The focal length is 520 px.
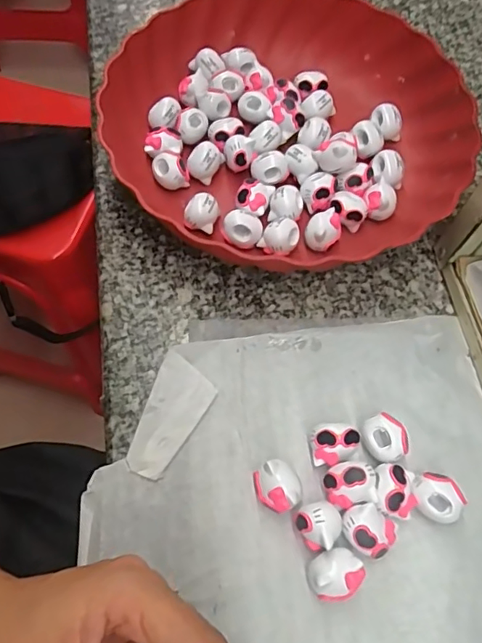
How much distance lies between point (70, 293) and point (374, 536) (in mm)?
559

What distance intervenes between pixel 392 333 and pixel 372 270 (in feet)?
0.174

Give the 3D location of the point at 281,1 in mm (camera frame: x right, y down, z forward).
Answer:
(31, -248, 400)

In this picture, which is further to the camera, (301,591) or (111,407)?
(111,407)

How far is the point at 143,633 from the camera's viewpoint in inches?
6.79

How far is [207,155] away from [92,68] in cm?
15.0

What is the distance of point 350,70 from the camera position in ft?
1.380

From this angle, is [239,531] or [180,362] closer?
[239,531]

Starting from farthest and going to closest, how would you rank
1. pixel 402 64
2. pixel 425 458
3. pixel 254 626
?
pixel 402 64 > pixel 425 458 > pixel 254 626

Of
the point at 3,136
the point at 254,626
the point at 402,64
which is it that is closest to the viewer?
the point at 254,626

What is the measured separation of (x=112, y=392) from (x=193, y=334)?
59 millimetres

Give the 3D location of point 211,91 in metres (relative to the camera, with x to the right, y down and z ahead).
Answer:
(-0.022, -0.166, 0.373)

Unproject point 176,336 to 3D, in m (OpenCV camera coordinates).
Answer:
(-0.040, 0.009, 0.316)

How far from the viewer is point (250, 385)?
0.984ft

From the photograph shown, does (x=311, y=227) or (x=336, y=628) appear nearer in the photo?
(x=336, y=628)

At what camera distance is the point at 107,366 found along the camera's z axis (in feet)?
1.001

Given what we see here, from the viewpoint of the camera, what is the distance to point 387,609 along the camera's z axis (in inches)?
10.05

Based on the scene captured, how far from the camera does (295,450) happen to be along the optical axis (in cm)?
28.6

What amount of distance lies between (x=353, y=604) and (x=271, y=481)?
0.069 metres

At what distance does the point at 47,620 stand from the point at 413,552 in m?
0.179

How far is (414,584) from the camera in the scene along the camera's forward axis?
261 mm

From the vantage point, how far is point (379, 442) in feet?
0.921

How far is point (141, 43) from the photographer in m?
0.370
